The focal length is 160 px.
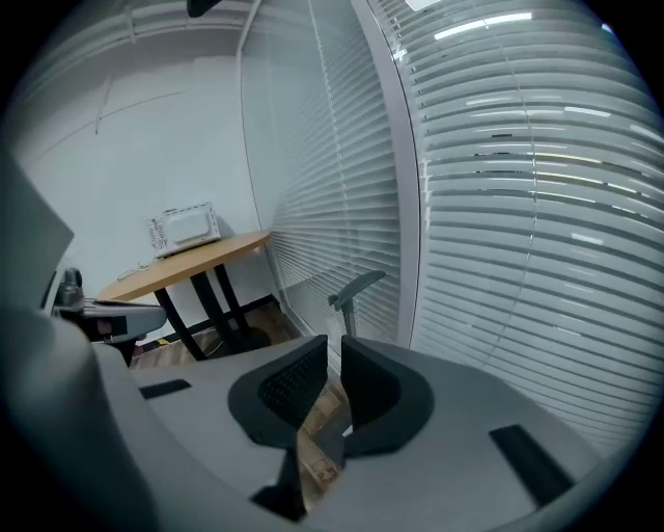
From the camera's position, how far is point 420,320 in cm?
27.0

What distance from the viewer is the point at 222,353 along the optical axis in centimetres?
84.5

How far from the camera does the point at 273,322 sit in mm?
1165

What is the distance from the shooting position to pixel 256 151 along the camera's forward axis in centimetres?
69.0

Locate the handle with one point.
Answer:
[354,288]

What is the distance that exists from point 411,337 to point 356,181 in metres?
0.344

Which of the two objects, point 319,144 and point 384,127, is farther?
point 319,144

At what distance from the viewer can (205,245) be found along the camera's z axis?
765mm

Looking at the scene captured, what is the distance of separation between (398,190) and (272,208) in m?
0.673

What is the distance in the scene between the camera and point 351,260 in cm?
39.8

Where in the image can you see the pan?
[330, 445]

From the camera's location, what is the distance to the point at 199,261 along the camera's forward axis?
38.7 centimetres

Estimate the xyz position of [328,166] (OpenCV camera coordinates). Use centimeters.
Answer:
(-0.9, -23.2, 34.7)

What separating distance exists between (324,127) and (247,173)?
0.876 meters

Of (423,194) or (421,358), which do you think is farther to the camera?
(423,194)

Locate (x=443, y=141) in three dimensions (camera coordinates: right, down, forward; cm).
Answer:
(15.0, -16.1, 15.3)

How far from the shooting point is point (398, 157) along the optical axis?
20.1cm

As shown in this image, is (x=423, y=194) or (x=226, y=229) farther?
(x=226, y=229)

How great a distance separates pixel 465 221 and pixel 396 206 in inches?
4.44
